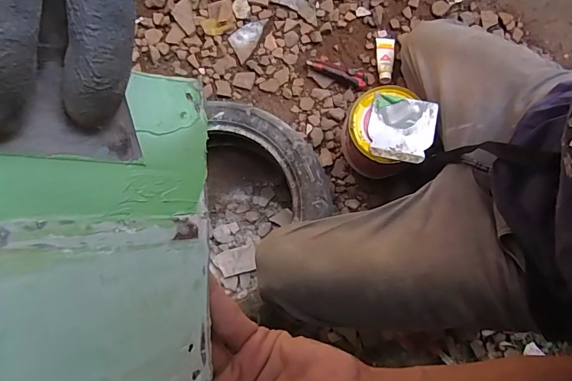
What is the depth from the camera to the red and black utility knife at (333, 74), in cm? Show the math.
Edges: (306, 60), (366, 85)
Actual size across the view ~ 15.3 cm
Size in pixels = sqrt((366 - 306)**2 + (85 - 60)**2) = 65 px
Focal length ~ 390 px
Depth = focal length * actual size / size in pixels = 390 * 15.3 / 65 = 91.8 cm
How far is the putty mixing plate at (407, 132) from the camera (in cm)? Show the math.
Edges: (367, 123), (435, 135)
Actual size across the view ~ 12.7 cm
Size in pixels = sqrt((435 - 367)**2 + (135 - 123)**2) = 69 px
Depth = focal length * actual size / size in pixels = 390 * 12.7 / 69 = 71.8 cm
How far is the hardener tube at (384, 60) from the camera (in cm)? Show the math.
Edges: (385, 37), (385, 83)
Actual size across the view ~ 10.9 cm
Size in pixels = 83 - 37 = 46 px
Depth = focal length * actual size / size in pixels = 390 * 10.9 / 46 = 92.4 cm
